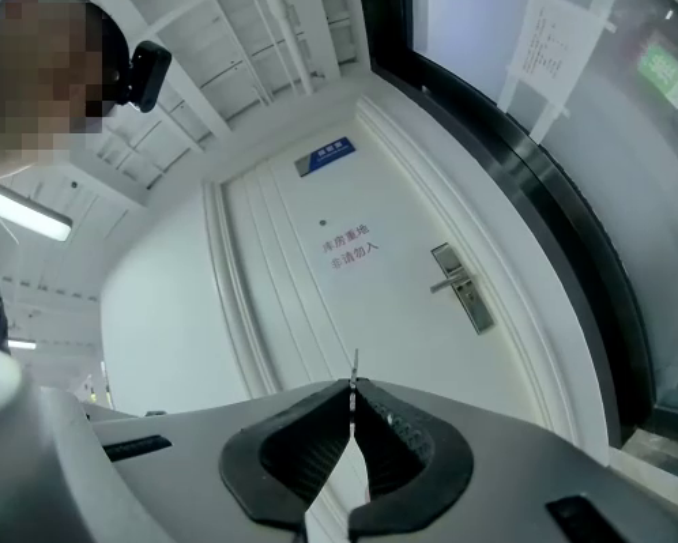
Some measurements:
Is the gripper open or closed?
Closed on a thin object
Does the point at (225, 151) lie farther from the camera than the point at (496, 125)? Yes or no?
Yes
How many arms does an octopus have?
An octopus has eight arms.
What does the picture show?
A gripper holds a thin metal key in front of a closed white door with a metal handle, a blue sign and red Chinese lettering, beside a dark-framed glass panel.
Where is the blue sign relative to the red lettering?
The blue sign is above the red lettering on the door.
